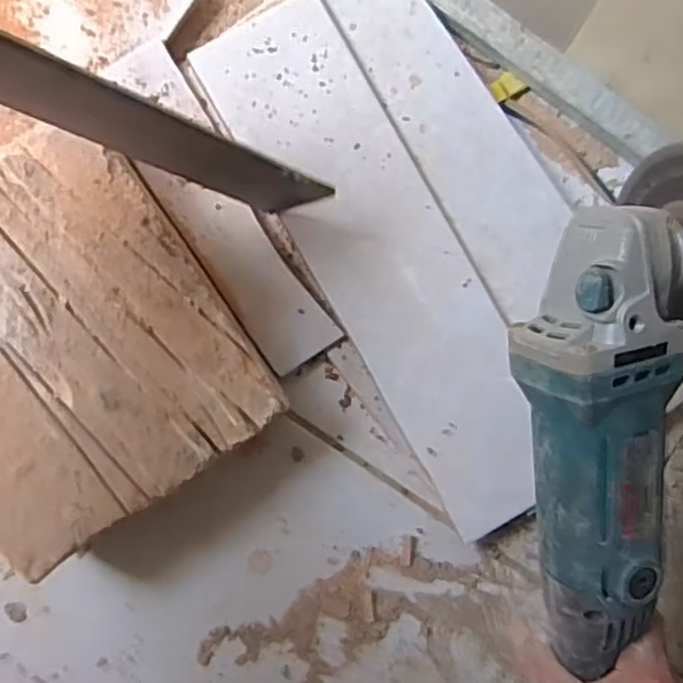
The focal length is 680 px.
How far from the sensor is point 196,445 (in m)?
0.442

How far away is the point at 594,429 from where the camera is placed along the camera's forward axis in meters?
0.296

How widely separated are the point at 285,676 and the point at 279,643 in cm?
2.6

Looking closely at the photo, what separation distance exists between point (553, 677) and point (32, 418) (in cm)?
35.0

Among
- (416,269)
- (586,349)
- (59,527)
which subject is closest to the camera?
(586,349)

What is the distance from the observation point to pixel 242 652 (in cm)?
50.6

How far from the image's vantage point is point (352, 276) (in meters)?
0.485

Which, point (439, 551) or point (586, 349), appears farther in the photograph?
point (439, 551)

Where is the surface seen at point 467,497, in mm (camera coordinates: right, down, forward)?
(93, 115, 486)

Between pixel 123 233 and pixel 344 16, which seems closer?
pixel 123 233

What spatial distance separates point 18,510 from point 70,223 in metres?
0.184

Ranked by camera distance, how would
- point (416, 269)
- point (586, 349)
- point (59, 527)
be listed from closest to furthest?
point (586, 349)
point (59, 527)
point (416, 269)

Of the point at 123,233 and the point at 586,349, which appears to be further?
the point at 123,233

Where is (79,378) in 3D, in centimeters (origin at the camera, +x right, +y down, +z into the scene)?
(-16.5, 2.5, 44.6)

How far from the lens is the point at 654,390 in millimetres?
299

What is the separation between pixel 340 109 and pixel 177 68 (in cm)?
12.0

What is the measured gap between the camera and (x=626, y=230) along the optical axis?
11.38 inches

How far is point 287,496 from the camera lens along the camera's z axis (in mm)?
515

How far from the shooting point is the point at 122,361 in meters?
0.446

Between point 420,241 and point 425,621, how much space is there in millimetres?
287

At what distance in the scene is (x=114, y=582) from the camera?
1.670 feet

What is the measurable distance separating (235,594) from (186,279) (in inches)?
9.45

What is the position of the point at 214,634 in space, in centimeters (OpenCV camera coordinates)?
(-9.5, 22.2, 50.8)
